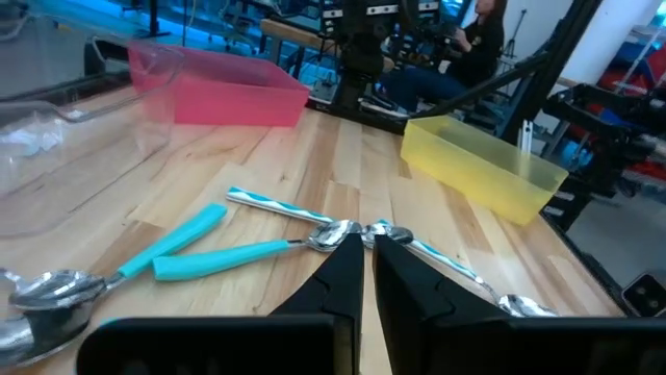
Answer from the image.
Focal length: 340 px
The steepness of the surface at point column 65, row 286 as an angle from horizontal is 6°.
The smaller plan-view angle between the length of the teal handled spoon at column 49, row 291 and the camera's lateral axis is 50°.
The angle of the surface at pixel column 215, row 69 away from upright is 22°.
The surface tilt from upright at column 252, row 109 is 3°.
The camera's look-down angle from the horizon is 28°.
